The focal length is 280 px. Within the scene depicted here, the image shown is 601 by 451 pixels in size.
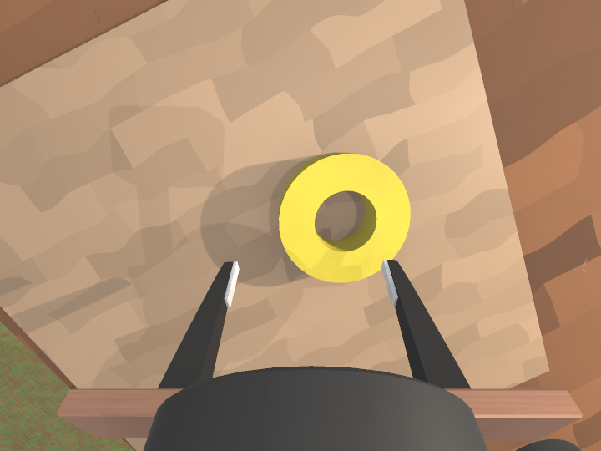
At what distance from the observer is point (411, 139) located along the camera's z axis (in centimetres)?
15.3

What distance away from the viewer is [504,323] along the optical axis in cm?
19.4

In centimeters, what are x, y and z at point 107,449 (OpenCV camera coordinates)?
(-71.4, 82.8, 104.4)

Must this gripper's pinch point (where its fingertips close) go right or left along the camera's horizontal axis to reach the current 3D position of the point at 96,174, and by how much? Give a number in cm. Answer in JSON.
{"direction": "left", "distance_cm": 10.7}

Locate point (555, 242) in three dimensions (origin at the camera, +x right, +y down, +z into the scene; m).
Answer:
(0.165, 0.011, 0.183)

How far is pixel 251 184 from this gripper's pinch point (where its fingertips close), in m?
0.062

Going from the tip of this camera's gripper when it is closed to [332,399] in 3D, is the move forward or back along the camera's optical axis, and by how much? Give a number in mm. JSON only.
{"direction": "back", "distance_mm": 70}

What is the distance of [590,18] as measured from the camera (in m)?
0.147

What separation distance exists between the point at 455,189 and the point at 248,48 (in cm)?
13.4

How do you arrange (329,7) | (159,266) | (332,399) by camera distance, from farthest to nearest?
(159,266) → (329,7) → (332,399)

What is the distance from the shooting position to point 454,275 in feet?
0.589

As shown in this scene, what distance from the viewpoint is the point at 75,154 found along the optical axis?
0.139 metres

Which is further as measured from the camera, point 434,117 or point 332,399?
point 434,117

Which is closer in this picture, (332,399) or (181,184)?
(332,399)

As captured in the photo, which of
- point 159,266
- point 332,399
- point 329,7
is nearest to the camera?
point 332,399

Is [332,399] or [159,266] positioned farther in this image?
[159,266]

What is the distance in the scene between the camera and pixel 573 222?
18.0 centimetres

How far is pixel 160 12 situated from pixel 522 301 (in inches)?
10.45

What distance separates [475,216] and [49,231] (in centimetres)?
23.8

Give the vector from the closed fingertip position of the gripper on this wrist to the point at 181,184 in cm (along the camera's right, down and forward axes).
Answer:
(-6.6, -3.7, 3.5)

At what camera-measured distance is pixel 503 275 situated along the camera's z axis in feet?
0.601

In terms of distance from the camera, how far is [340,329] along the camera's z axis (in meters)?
0.183

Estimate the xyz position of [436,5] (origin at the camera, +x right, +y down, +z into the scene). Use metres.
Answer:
(0.066, -0.106, 0.136)

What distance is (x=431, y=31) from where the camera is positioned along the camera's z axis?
139 mm

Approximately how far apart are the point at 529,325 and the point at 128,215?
266 millimetres

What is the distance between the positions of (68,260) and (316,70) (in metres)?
0.165

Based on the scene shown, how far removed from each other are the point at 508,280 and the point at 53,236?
0.270 m
